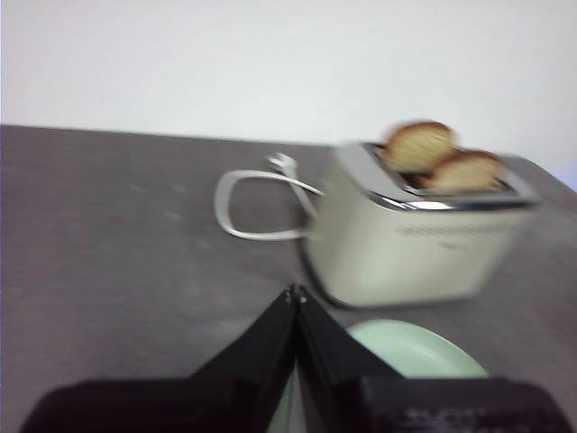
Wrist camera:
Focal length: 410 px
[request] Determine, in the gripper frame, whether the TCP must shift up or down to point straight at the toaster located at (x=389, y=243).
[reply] down
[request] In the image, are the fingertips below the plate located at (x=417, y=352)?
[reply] no
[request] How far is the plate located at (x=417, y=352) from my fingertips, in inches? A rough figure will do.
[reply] 16 inches
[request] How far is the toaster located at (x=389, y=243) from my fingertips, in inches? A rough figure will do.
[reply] 13 inches
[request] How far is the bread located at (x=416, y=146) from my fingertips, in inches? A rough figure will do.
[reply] 17 inches
